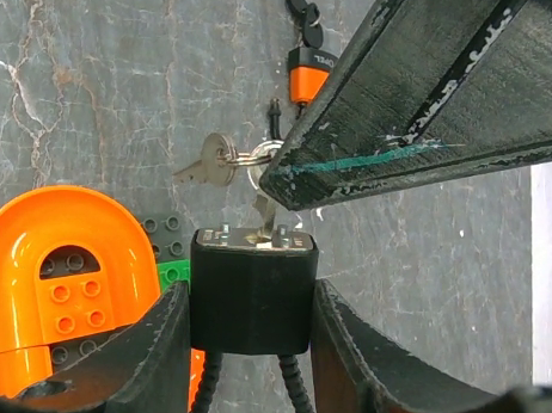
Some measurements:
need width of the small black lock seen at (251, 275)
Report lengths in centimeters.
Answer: About 3.2 centimeters.
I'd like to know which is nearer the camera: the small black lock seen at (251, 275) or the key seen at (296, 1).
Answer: The small black lock.
